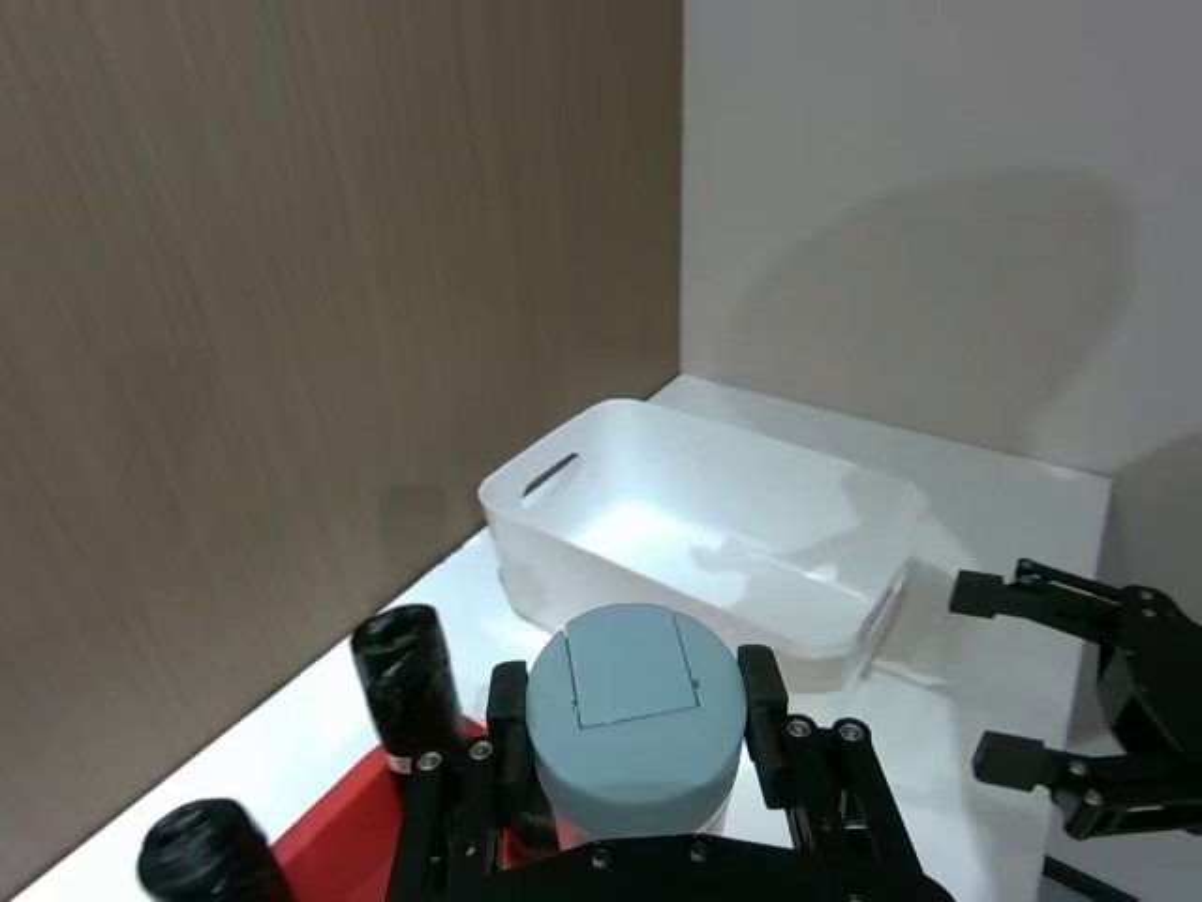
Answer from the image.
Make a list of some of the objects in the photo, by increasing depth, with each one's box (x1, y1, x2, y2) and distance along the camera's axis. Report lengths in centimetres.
1. black bottle: [137, 799, 295, 902]; 29.6 cm
2. black bottle: [351, 605, 466, 785]; 36.9 cm
3. white plastic basket: [479, 400, 928, 692]; 64.3 cm

